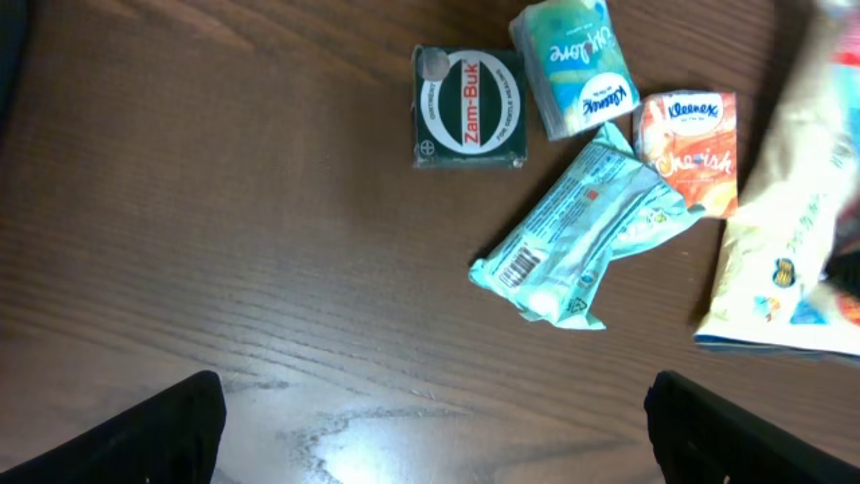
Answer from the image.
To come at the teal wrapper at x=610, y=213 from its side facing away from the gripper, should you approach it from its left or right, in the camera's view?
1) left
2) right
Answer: 2) right
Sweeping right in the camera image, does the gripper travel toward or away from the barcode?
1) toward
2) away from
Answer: 1) toward
